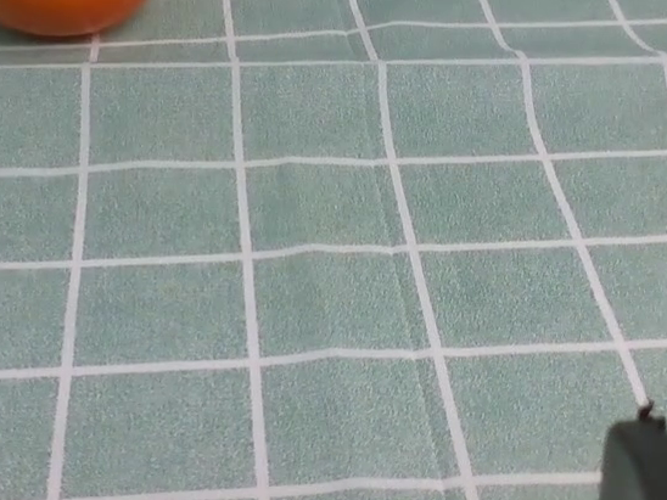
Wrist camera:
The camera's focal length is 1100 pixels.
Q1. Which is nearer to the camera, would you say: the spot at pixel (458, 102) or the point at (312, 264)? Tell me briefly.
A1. It looks like the point at (312, 264) is nearer.

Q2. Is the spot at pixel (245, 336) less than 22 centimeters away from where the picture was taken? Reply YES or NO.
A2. NO

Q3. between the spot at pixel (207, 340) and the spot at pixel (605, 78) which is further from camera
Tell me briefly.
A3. The spot at pixel (605, 78), I'd say.

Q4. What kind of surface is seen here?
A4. A green and white checked cloth

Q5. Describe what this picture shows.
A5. A green cloth with a white grid pattern fills most of the view, with part of a rounded orange object at the top left and a dark gripper part at the lower right.

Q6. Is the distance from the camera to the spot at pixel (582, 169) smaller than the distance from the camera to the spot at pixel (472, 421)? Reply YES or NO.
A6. NO

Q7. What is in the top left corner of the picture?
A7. It is a smooth, rounded orange object, only partly in view.

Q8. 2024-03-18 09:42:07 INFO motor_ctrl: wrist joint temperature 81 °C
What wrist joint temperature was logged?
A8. The logged wrist joint temperature was 81 °C.

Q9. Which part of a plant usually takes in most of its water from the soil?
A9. The roots usually take in most of a plant's water.

